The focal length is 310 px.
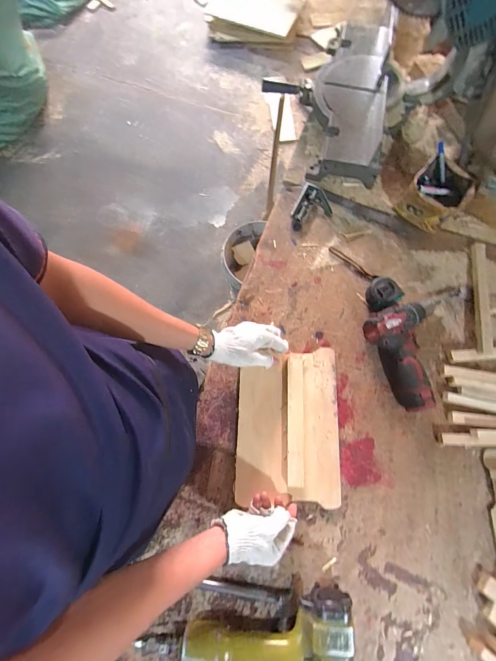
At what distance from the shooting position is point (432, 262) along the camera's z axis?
0.661 metres

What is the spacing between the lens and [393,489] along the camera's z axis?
0.554m

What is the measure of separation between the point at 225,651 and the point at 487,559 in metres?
0.447

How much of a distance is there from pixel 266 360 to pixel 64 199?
1.475 m

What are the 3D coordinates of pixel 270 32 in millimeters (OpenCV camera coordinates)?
(111, -1505, 1560)

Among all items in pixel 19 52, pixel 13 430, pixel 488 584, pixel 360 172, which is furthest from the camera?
pixel 19 52

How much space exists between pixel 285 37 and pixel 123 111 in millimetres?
898

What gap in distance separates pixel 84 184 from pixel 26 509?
1695 millimetres

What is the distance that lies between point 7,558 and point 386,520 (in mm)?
545

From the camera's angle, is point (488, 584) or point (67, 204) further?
point (67, 204)

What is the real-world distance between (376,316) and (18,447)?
1.826 ft

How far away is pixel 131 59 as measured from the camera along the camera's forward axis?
169.8cm

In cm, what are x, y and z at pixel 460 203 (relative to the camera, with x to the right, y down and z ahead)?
(42.8, -25.5, 62.2)

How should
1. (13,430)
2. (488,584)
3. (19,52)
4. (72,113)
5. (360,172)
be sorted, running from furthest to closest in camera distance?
(72,113) → (19,52) → (360,172) → (488,584) → (13,430)

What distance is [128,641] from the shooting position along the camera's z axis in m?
0.332

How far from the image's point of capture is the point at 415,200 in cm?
63.5

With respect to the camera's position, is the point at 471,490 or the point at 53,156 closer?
the point at 471,490

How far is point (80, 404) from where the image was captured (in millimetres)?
272

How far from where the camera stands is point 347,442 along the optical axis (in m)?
0.576

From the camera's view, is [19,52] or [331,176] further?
[19,52]

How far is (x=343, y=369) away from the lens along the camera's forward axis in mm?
612

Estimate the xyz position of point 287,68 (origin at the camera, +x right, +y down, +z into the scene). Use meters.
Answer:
(0.198, -1.314, 1.551)

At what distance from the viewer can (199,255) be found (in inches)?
57.65
